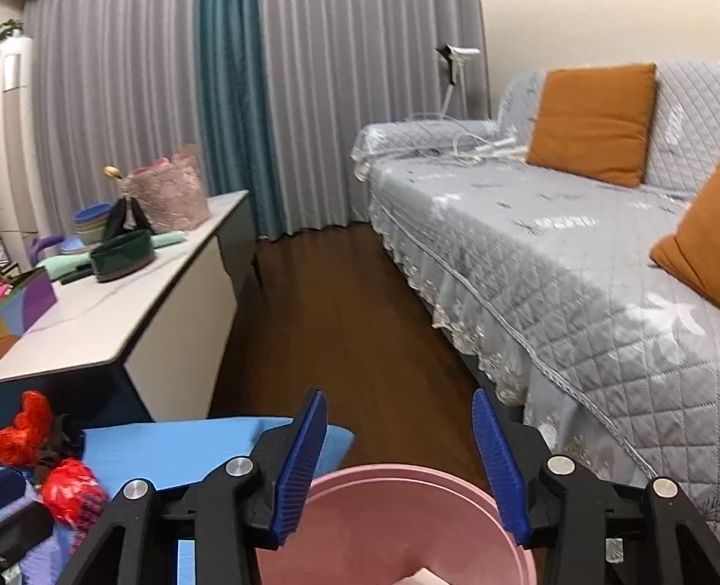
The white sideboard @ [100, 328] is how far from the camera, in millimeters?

402 mm

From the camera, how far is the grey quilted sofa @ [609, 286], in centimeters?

32.6 cm

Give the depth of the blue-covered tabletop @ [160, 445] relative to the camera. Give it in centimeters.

34.1 cm

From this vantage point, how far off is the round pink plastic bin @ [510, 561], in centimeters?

23.5 cm

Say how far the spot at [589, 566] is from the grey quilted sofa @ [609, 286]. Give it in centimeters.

36.7 cm

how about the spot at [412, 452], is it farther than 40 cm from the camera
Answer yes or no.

yes

